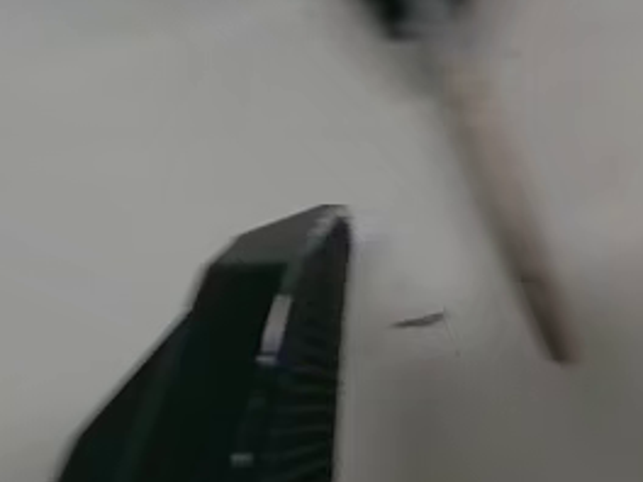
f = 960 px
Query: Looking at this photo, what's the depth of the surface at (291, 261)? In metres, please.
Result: Roughly 0.079 metres from the viewpoint.
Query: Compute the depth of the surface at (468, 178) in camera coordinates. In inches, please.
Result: Depth: 4.7 inches.
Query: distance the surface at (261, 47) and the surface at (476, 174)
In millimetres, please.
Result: That's roughly 32 millimetres.
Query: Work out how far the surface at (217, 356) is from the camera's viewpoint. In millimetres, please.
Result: Depth: 71 millimetres.
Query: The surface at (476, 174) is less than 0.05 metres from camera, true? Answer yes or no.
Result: no
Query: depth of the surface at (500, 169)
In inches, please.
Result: 4.6 inches.
